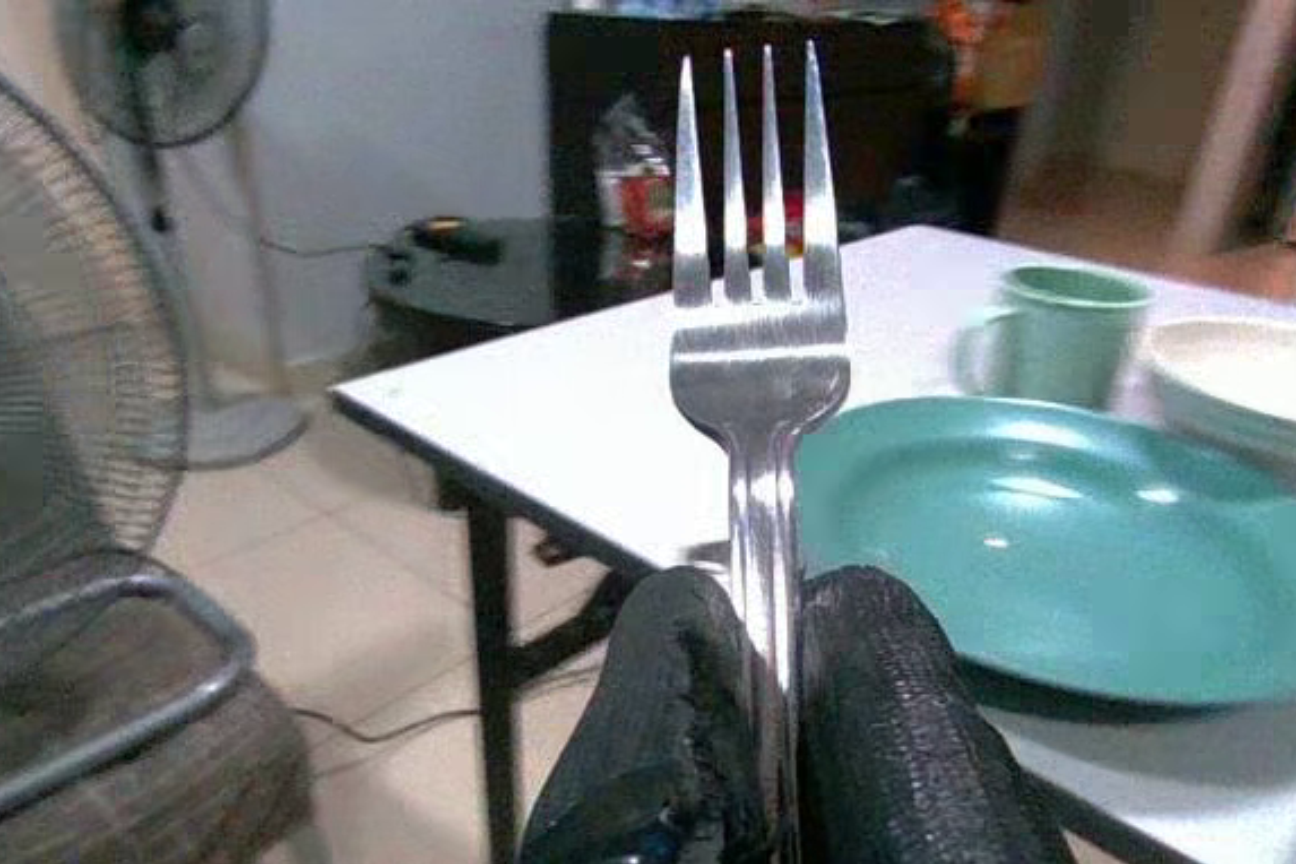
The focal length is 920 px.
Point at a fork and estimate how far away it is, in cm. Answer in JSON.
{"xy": [756, 363], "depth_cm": 11.8}
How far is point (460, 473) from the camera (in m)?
0.463
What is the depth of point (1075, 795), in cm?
28.2
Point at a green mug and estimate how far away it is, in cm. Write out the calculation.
Location: (1064, 326)
Endpoints: (968, 324), (1135, 343)
Apparent size = sqrt((1135 - 968)**2 + (343 - 324)**2) = 168 px
True size ~ 8.7 cm
Distance from the camera = focal length * true size / apparent size = 920 * 8.7 / 168 = 47.6 cm
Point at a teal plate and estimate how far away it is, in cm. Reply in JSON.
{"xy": [1089, 553], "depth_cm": 39.2}
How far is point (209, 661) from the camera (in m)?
0.711
